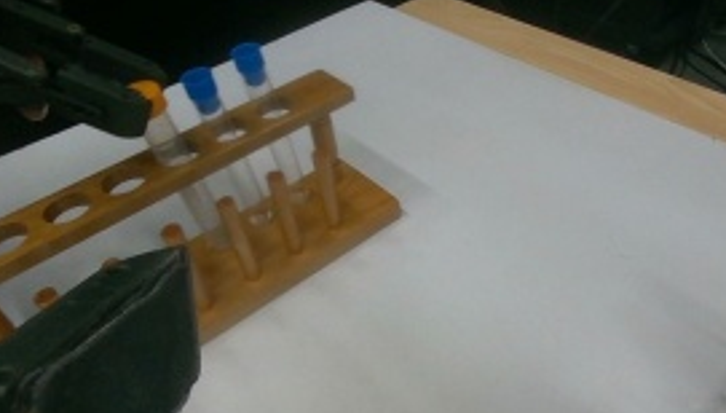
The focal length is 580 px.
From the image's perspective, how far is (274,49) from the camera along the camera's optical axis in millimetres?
597

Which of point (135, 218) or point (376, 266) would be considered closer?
point (376, 266)

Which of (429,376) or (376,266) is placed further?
(376,266)

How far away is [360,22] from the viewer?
24.49 inches

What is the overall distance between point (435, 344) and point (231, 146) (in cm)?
15.2

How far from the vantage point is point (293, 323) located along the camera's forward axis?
332 millimetres

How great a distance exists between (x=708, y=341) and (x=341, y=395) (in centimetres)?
19.3

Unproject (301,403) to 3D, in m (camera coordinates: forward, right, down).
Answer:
(0.293, -0.030, 0.099)

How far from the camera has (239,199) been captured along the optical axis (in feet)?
1.20

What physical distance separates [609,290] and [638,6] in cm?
139.6

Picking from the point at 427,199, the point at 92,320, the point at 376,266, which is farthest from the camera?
the point at 427,199

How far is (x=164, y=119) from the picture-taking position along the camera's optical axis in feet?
0.99

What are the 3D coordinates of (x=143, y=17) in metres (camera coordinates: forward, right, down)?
(1.067, -0.377, -0.327)

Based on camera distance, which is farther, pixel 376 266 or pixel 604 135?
pixel 604 135

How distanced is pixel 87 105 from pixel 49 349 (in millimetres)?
240

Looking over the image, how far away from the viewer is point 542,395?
10.88 inches

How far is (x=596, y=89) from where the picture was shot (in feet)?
1.67

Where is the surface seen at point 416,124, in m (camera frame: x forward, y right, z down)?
(0.468, 0.044, -0.065)

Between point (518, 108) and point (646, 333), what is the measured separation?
22.8 centimetres

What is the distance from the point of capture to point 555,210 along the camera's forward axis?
374 mm

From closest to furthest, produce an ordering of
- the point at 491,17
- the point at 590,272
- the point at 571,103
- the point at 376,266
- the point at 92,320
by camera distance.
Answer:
the point at 92,320
the point at 590,272
the point at 376,266
the point at 571,103
the point at 491,17

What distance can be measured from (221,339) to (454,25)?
44.0cm

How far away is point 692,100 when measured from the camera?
1.575ft
